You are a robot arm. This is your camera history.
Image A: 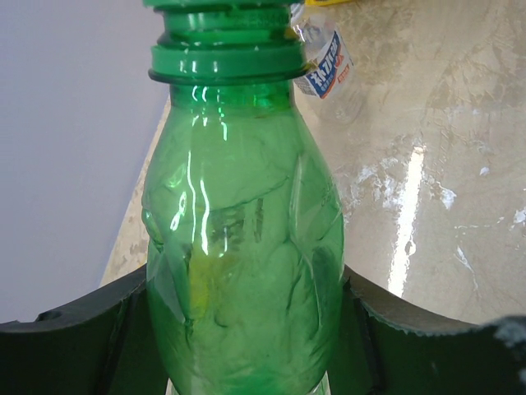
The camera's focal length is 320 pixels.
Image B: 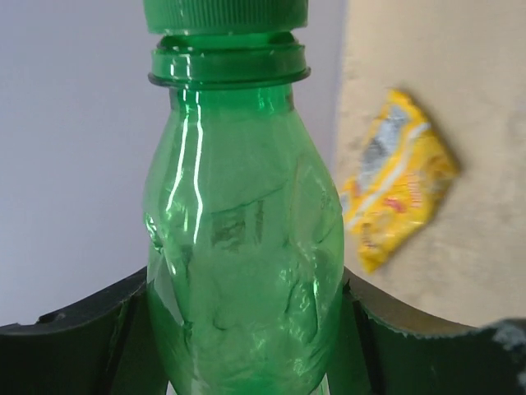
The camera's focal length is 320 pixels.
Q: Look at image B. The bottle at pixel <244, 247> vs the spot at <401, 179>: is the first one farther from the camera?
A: No.
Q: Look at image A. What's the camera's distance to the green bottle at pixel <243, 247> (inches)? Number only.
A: 2.8
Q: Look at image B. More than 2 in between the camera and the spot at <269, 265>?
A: Yes.
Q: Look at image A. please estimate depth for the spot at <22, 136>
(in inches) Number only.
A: 19.5
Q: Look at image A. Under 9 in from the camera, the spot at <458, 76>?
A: No.
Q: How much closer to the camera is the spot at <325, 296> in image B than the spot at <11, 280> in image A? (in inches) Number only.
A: 16.7
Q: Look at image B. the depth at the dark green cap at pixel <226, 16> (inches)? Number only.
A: 2.2
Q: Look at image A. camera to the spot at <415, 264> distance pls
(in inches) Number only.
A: 14.1
